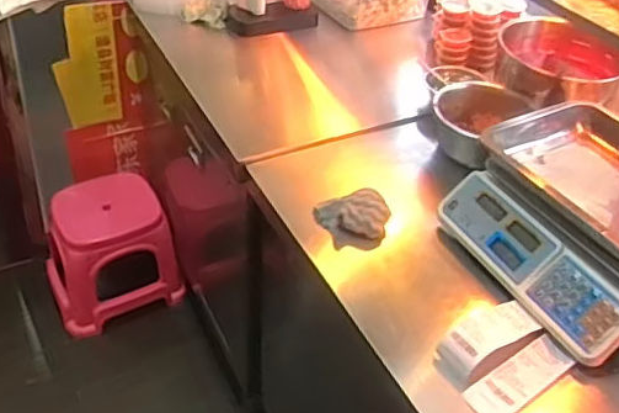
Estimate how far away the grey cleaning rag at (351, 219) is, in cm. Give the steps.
Edge pixels: (313, 216), (391, 216)
Actual span ~ 12.3 cm
Apparent span = 391 - 313 = 78 px
Focal length ~ 690 px
Distance = focal length * actual span / apparent span = 690 * 12.3 / 78 = 108.8 cm
